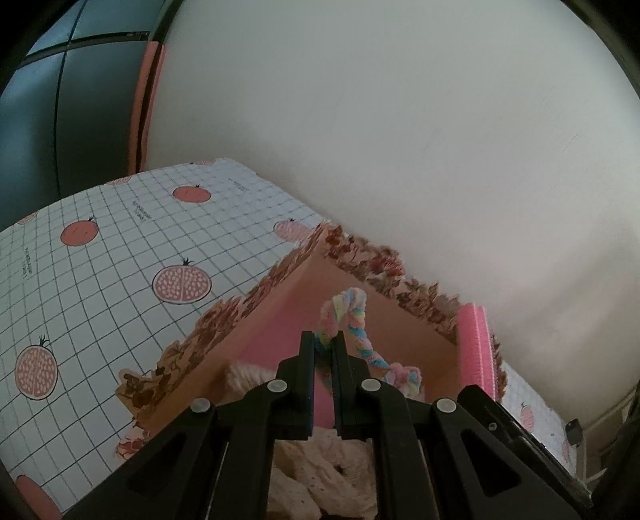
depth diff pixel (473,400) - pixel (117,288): -98mm.
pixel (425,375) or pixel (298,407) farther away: Pixel (425,375).
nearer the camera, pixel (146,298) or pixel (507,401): Pixel (146,298).
